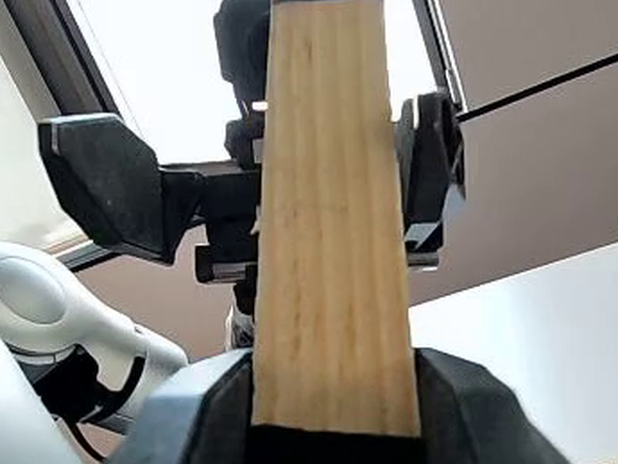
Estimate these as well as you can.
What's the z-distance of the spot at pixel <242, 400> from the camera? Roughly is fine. 9 cm
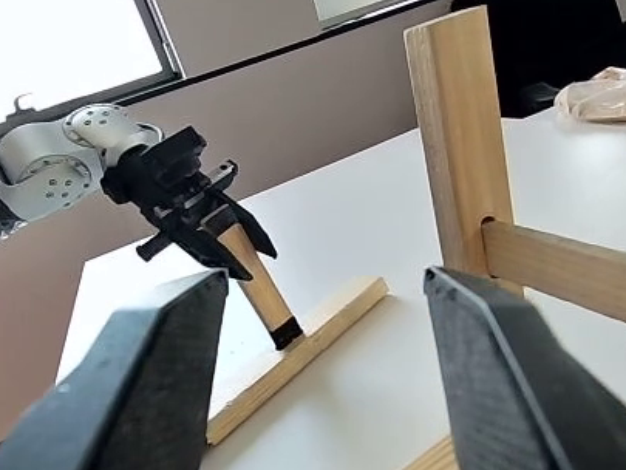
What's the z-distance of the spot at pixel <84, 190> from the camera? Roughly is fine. 40 cm
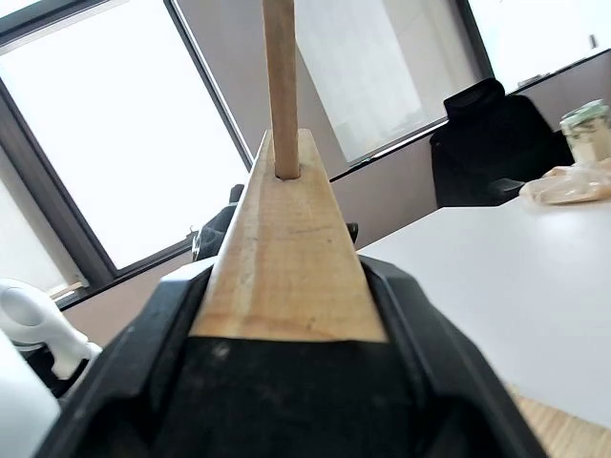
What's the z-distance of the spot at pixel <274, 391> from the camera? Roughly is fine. 6 cm
